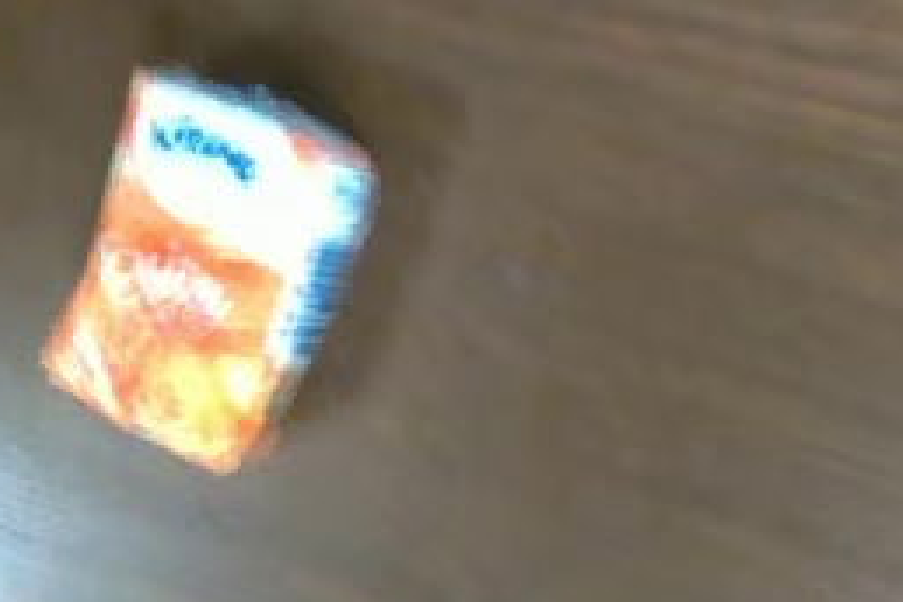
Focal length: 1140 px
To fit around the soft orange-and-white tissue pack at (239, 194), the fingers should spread 5 centimetres.
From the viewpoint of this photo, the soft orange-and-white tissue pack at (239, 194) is 23 centimetres away.
